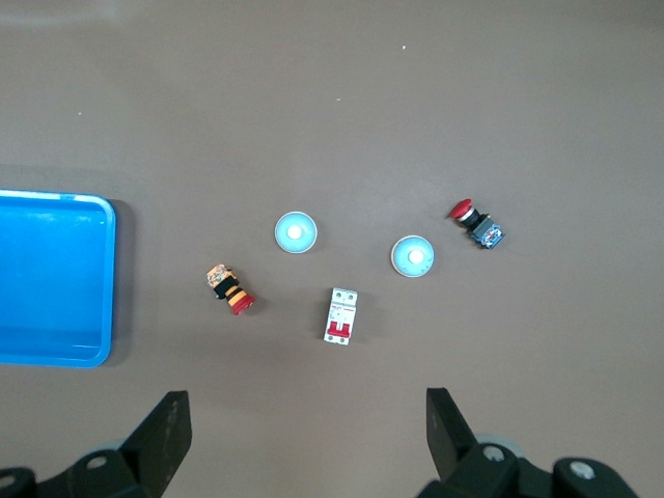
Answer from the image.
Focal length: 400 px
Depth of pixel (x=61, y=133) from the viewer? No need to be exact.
It's about 0.62 metres away.
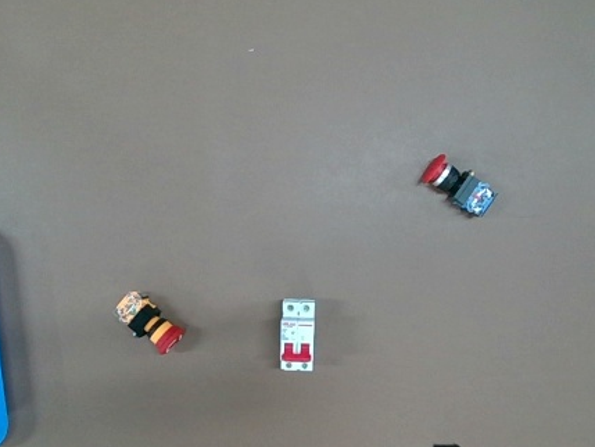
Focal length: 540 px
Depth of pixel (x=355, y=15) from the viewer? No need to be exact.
It's about 0.63 metres away.
